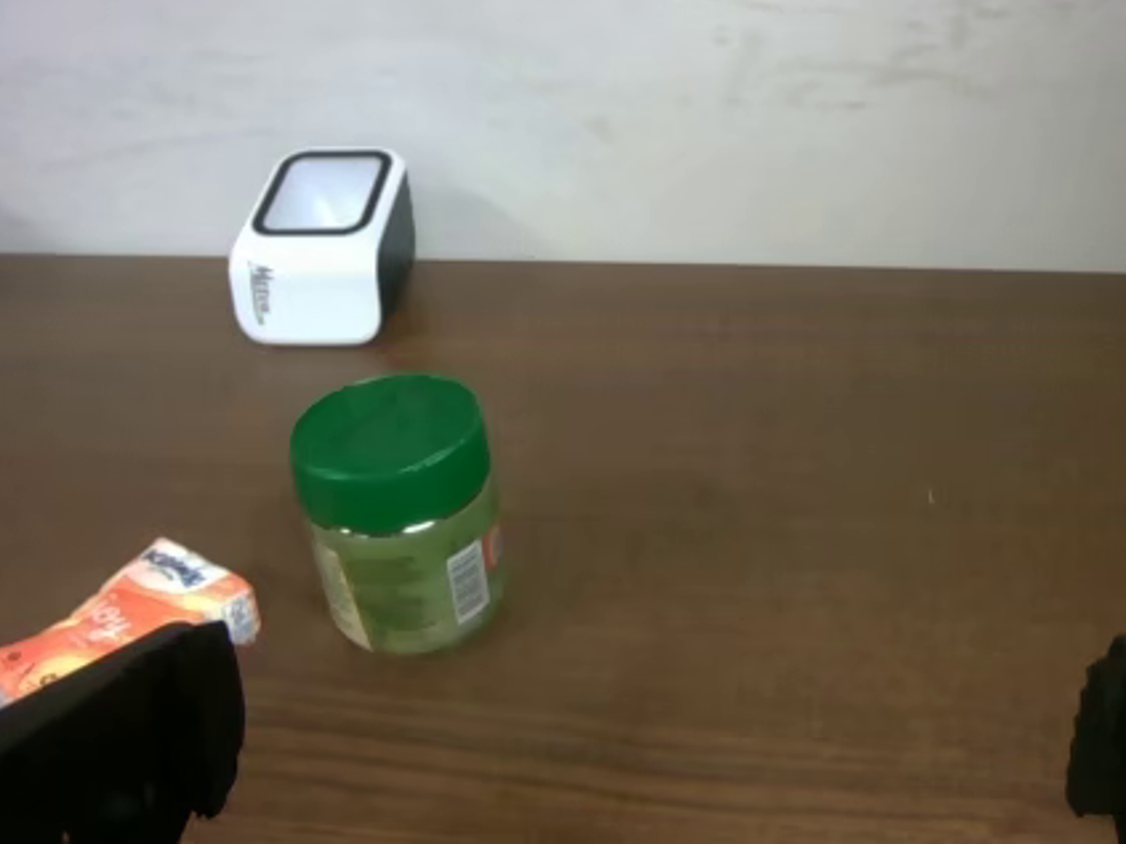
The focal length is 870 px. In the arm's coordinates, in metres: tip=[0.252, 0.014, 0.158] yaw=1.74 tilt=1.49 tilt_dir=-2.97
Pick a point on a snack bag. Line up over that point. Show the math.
Snack bag: pixel (169, 589)
Where the gripper would land: below the image
Offset right in the image ≈ -0.175 m
Offset up in the image ≈ 0.160 m
Image right, in the arm's axes = (cos(yaw), sin(yaw)) = (cos(1.74), sin(1.74)) = (-0.168, 0.986)
Image up, in the arm's axes = (-sin(yaw), cos(yaw)) = (-0.986, -0.168)
Move = offset right * image right + offset up * image up = -0.175 * (-0.168, 0.986) + 0.160 * (-0.986, -0.168) = (-0.128, -0.199) m
New position = tip + move = (0.252, 0.014) + (-0.128, -0.199) = (0.124, -0.185) m
Length of the move = sqrt((-0.128)^2 + (-0.199)^2) = 0.237 m
Lined up already (within 0.02 m)? 0.237 >= 0.02, so no
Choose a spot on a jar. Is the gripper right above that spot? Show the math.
Jar: pixel (389, 440)
Where the gripper would land: below the image
Offset right in the image ≈ -0.089 m
Offset up in the image ≈ 0.173 m
Image right, in the arm's axes = (cos(yaw), sin(yaw)) = (cos(1.74), sin(1.74)) = (-0.168, 0.986)
Image up, in the arm's axes = (-sin(yaw), cos(yaw)) = (-0.986, -0.168)
Move = offset right * image right + offset up * image up = -0.089 * (-0.168, 0.986) + 0.173 * (-0.986, -0.168) = (-0.156, -0.117) m
New position = tip + move = (0.252, 0.014) + (-0.156, -0.117) = (0.096, -0.103) m
Length of the move = sqrt((-0.156)^2 + (-0.117)^2) = 0.195 m
Lined up (within 0.02 m)? 0.195 >= 0.02, so no
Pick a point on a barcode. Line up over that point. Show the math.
Barcode: pixel (467, 565)
Where the gripper would land: below the image
Offset right in the image ≈ -0.067 m
Offset up in the image ≈ 0.164 m
Image right, in the arm's axes = (cos(yaw), sin(yaw)) = (cos(1.74), sin(1.74)) = (-0.168, 0.986)
Image up, in the arm's axes = (-sin(yaw), cos(yaw)) = (-0.986, -0.168)
Move = offset right * image right + offset up * image up = -0.067 * (-0.168, 0.986) + 0.164 * (-0.986, -0.168) = (-0.150, -0.094) m
New position = tip + move = (0.252, 0.014) + (-0.150, -0.094) = (0.102, -0.080) m
Length of the move = sqrt((-0.150)^2 + (-0.094)^2) = 0.177 m
Lined up already (within 0.02 m)? 0.177 >= 0.02, so no
